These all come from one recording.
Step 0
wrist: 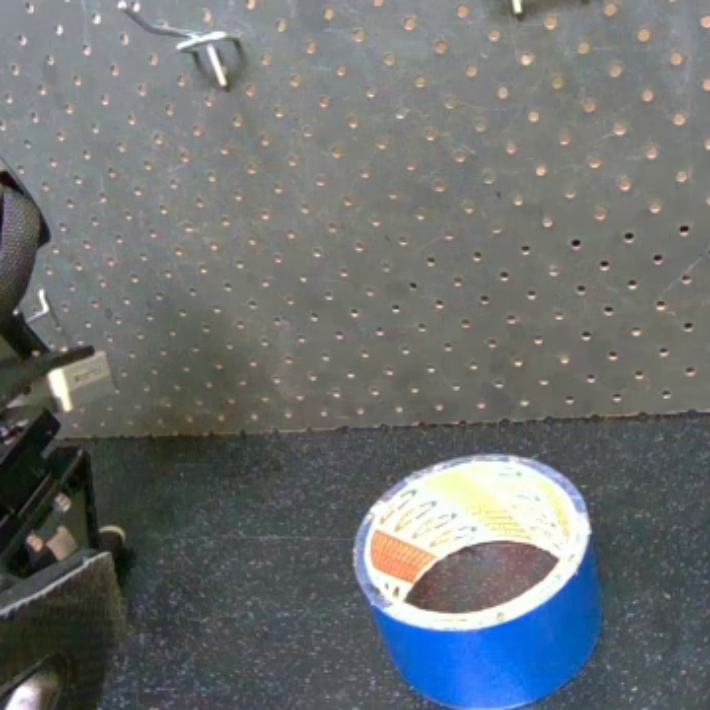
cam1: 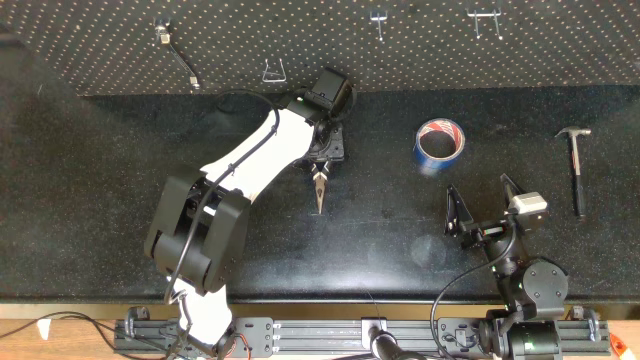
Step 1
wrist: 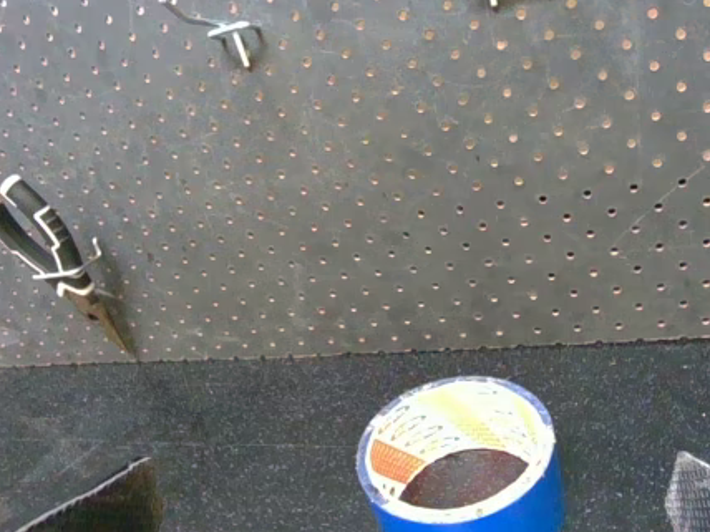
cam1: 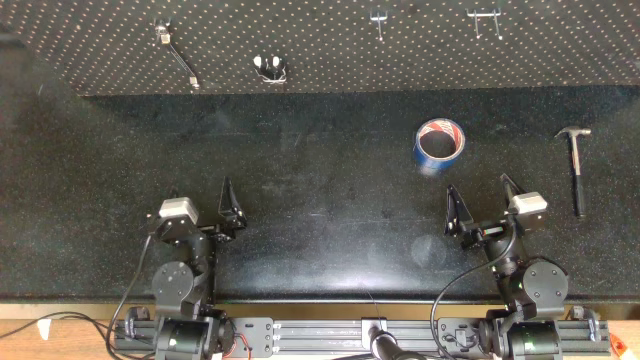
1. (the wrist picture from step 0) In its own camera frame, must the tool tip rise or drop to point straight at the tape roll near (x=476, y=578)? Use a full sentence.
For the jaws to point directly at the tape roll near (x=476, y=578), the camera frame direction is down.
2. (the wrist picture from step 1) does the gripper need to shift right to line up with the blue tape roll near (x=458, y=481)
Yes.
